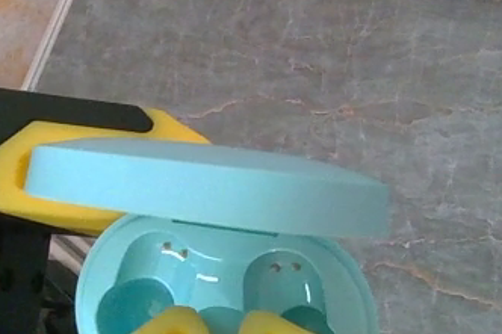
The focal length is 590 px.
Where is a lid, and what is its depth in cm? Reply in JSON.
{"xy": [180, 182], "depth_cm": 8.0}
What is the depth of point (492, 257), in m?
0.338
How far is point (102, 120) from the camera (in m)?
0.128
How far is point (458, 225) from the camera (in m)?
0.352
